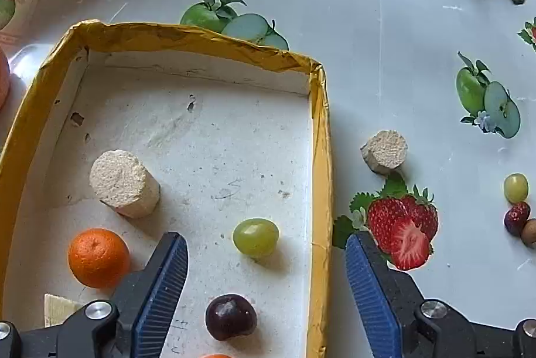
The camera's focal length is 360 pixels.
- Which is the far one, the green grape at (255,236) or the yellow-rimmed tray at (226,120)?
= yellow-rimmed tray
